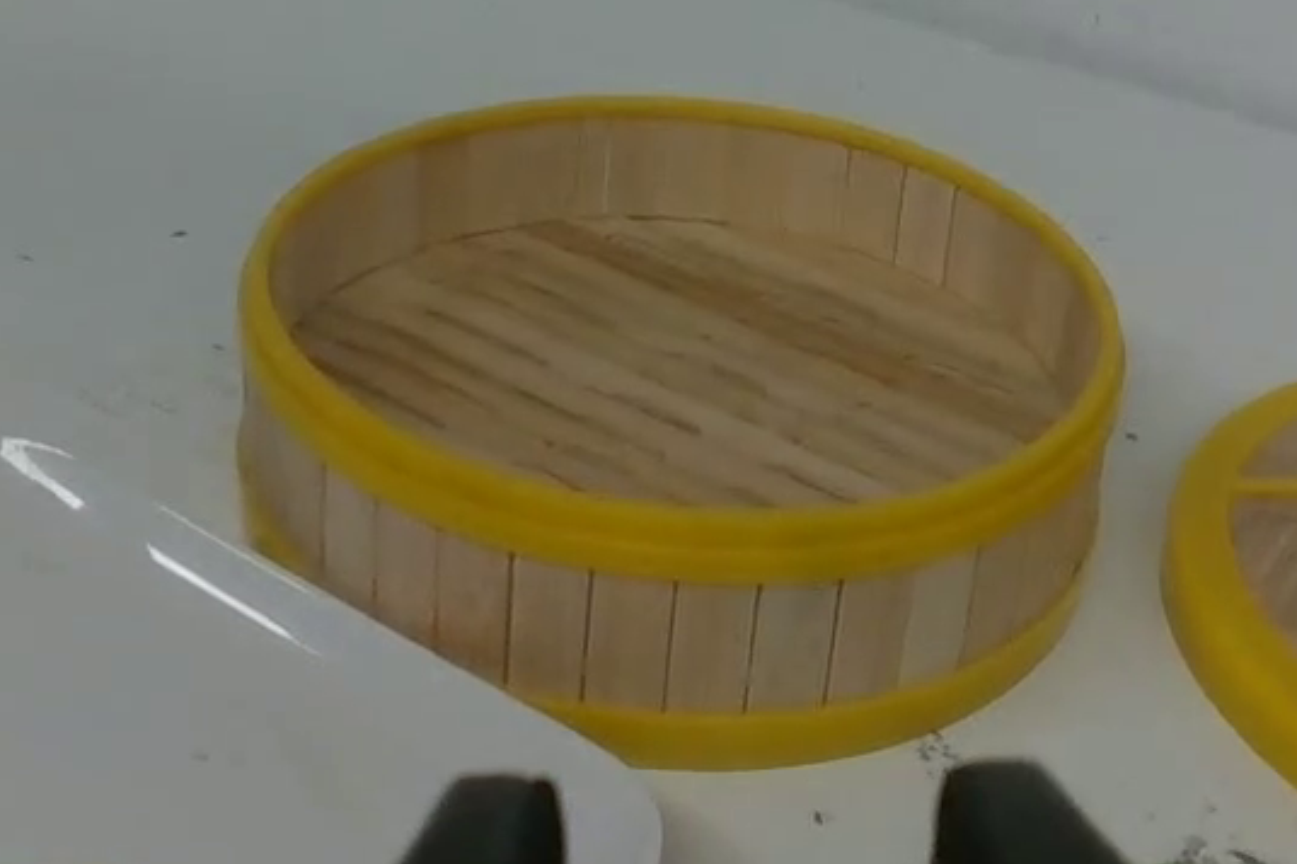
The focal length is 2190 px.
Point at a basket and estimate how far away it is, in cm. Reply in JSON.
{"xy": [683, 352], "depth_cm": 59.4}
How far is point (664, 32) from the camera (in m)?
0.868
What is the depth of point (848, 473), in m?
0.546
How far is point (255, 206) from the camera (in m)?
0.713
